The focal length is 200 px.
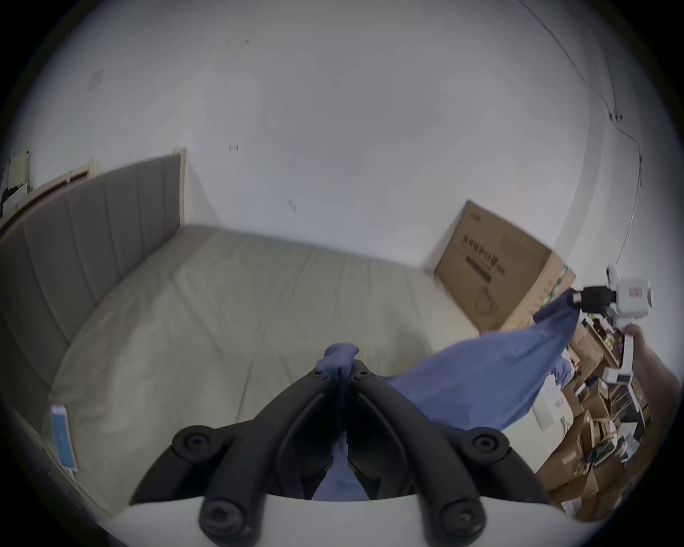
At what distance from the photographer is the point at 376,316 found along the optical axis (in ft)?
2.223

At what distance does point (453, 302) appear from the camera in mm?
940

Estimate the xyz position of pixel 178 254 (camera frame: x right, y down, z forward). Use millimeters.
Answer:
(-640, -77, 621)

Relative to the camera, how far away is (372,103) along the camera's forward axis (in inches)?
26.59

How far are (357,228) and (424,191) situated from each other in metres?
0.404

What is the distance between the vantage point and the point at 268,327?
1.661 ft

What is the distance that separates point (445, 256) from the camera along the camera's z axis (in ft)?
3.742

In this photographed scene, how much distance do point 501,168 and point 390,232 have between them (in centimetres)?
85.1

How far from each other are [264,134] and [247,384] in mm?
916

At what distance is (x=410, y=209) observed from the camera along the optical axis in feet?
3.236

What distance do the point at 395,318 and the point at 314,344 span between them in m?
0.326

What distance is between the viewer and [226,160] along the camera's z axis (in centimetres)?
72.8

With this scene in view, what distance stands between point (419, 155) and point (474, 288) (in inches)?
28.14

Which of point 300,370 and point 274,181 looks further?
point 274,181

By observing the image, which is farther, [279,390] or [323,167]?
[323,167]

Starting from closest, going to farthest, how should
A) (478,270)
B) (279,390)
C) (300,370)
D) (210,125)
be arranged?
1. (279,390)
2. (300,370)
3. (210,125)
4. (478,270)

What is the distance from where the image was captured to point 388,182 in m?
0.896

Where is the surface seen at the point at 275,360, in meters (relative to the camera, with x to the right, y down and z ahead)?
(-0.157, 0.203, 0.432)

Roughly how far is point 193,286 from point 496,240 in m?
1.247

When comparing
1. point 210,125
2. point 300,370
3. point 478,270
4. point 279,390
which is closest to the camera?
point 279,390

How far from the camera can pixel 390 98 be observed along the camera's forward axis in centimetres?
66.3

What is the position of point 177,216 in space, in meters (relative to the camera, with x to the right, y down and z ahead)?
(-0.804, -0.283, 0.745)

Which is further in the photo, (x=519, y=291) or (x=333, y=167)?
(x=333, y=167)
